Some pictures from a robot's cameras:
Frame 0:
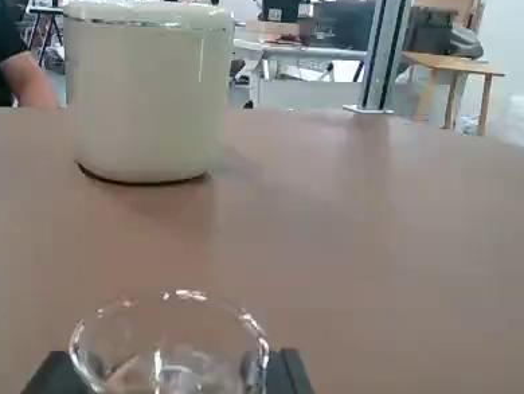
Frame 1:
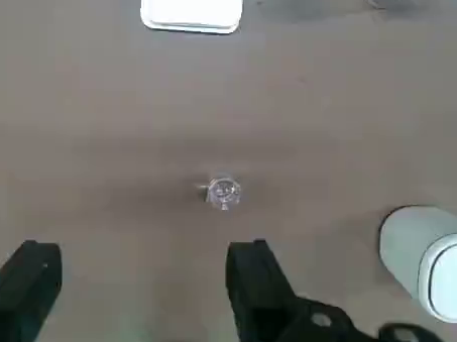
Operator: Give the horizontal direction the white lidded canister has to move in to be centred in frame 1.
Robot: Left
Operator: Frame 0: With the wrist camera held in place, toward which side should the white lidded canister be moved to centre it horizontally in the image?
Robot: Right
